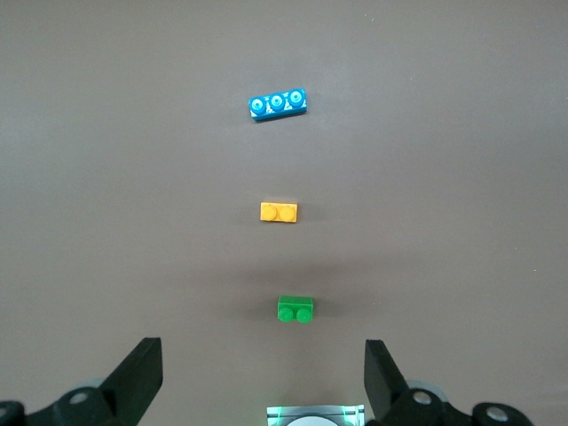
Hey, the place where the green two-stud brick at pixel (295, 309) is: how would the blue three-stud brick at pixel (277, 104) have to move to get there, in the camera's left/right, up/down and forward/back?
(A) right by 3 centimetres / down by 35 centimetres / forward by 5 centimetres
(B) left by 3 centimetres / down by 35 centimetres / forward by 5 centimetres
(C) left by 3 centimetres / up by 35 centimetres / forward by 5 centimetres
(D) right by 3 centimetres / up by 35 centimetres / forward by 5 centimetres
A

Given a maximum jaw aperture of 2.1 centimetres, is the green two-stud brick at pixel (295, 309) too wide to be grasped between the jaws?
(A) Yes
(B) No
A

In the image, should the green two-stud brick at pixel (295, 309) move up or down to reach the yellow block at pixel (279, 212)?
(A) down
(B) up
B

